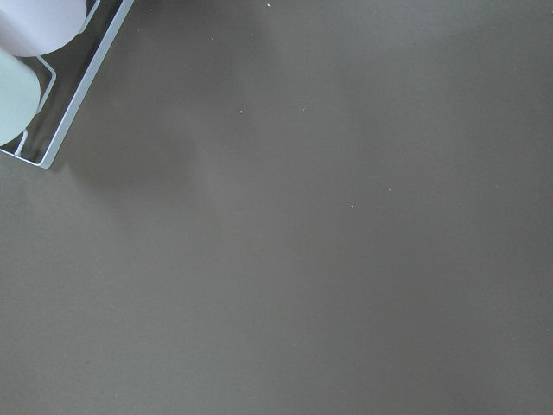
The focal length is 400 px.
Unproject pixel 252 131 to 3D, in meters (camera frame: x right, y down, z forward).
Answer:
(-0.023, -0.073, 0.377)

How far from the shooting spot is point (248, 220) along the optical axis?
370 millimetres

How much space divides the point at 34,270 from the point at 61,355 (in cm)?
8.0

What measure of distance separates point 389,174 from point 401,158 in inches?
0.75

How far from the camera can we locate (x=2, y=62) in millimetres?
260

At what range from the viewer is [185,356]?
357mm

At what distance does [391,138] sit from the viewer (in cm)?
38.1

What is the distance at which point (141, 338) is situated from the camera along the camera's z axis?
0.357 m

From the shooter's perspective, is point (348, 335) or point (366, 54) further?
point (366, 54)

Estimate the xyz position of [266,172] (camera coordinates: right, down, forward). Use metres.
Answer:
(-0.010, -0.035, 0.374)

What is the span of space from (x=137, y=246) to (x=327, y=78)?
9.32 inches

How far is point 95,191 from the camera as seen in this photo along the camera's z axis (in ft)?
1.205

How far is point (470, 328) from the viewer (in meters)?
0.368

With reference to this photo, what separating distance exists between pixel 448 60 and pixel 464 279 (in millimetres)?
211

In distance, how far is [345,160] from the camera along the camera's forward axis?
37.8cm

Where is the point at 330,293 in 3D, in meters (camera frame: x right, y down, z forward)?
(0.049, 0.076, 0.367)

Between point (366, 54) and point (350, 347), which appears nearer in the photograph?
point (350, 347)

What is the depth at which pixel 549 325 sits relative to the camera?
14.62 inches

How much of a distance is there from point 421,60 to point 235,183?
0.216m

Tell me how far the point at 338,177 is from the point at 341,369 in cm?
17.4
